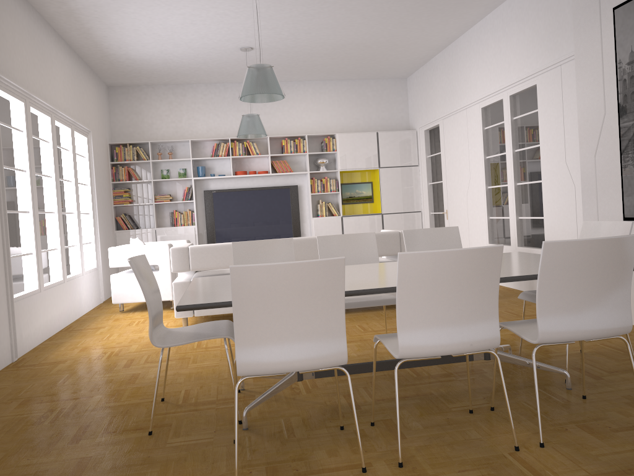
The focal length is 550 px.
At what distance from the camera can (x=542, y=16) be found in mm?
5875

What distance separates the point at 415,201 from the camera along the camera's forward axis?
995cm

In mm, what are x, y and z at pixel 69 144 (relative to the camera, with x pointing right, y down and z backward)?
(-3161, -1041, -6999)

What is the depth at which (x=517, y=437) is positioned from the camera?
2585 mm

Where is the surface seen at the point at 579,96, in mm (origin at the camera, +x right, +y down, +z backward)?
(2441, -1204, -5109)

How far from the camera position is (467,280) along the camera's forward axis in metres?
2.37

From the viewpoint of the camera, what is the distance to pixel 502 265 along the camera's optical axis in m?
3.33

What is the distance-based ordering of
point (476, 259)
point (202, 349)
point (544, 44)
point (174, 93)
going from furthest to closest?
point (174, 93)
point (544, 44)
point (202, 349)
point (476, 259)

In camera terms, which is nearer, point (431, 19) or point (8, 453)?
point (8, 453)

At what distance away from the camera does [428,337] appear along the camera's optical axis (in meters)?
2.38

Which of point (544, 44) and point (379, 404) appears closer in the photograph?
point (379, 404)

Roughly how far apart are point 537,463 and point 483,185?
5571 mm

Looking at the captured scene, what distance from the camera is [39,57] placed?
19.5ft

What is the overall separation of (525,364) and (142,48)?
6.46m

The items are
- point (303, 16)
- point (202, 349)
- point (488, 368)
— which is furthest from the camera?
point (303, 16)

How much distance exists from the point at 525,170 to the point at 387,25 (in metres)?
2.60

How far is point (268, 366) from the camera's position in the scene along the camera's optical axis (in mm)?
2274

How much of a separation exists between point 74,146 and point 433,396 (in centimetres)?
582

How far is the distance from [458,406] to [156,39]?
241 inches

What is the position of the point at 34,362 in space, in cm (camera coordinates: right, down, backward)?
(-238, 115, -463)

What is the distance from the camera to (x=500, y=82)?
685 cm

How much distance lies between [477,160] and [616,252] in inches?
211
